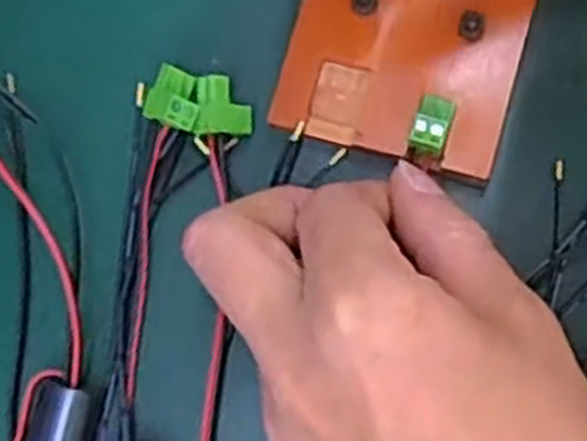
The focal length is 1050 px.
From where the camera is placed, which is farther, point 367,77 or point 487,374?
point 367,77

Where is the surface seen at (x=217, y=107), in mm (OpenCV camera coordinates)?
(-24, -35, 332)

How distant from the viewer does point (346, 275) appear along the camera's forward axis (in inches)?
10.15

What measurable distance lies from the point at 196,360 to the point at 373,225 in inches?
3.53

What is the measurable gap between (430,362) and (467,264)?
0.046 m

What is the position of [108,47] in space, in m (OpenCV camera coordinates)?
(-0.061, -0.058, 0.355)

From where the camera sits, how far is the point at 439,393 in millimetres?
244

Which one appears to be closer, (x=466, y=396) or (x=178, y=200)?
(x=466, y=396)

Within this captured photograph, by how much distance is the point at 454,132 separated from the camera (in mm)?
326

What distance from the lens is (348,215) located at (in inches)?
10.98

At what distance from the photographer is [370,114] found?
33.3cm

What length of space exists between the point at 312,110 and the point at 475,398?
0.409 feet

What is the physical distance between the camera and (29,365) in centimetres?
33.1

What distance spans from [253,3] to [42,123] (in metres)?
0.080

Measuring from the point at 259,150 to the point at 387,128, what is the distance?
0.042 metres

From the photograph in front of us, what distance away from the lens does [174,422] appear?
0.333 metres

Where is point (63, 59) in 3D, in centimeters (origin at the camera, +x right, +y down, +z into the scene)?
(-7.6, -5.4, 35.5)

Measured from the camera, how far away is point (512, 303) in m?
0.272

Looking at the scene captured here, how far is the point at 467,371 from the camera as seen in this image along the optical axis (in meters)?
0.247

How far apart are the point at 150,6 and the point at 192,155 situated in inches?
2.16

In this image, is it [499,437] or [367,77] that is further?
[367,77]
